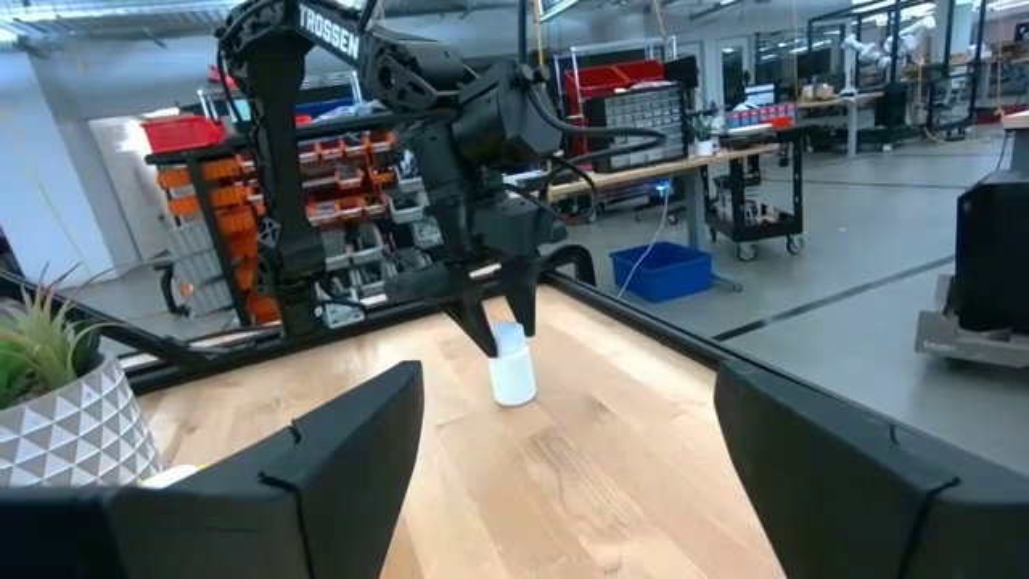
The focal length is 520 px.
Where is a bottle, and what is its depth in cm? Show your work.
Pixel: (513, 369)
Opposite edges: (503, 322), (517, 406)
Span in pixels = sqrt((517 - 503)**2 + (406 - 322)**2) = 85 px
True span ~ 7.9 cm
Distance = focal length * true span / span in pixels = 520 * 7.9 / 85 = 48.3 cm
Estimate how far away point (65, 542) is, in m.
0.036
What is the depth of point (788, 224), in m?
3.204
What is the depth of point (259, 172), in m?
0.635
